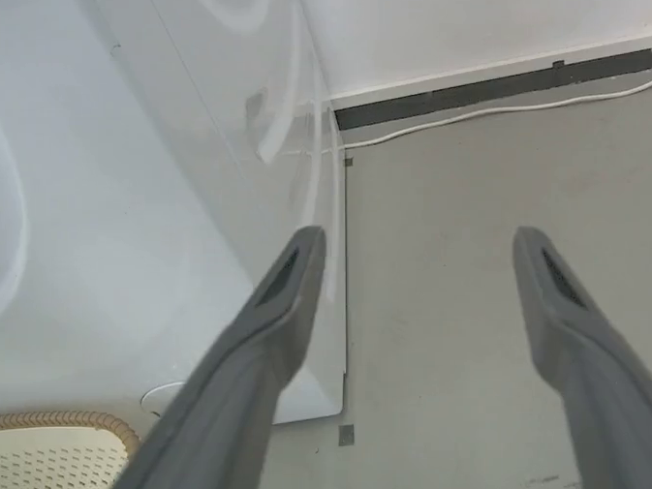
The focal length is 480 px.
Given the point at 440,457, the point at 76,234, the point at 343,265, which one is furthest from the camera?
the point at 343,265

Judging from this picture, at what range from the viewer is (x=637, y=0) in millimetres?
656

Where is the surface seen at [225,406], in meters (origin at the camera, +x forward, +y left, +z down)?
(0.072, 0.014, 0.023)

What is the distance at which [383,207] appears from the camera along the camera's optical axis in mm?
712

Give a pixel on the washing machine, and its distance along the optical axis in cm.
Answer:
[78,111], 23.4 cm

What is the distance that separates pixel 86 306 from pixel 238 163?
139 millimetres

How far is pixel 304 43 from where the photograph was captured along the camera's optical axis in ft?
2.121

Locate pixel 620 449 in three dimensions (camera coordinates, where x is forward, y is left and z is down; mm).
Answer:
(61, -40, 29)

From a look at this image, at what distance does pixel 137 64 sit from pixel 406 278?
0.450 m

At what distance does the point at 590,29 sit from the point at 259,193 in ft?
2.163

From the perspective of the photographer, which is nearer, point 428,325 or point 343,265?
point 428,325

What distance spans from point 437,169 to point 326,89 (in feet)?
0.747

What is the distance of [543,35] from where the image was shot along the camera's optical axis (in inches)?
27.82

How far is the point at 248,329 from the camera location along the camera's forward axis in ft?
0.275

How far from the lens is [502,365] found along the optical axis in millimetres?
500

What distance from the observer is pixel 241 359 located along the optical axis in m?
0.078

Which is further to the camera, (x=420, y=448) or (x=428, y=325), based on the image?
(x=428, y=325)

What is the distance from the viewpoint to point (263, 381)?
79 mm
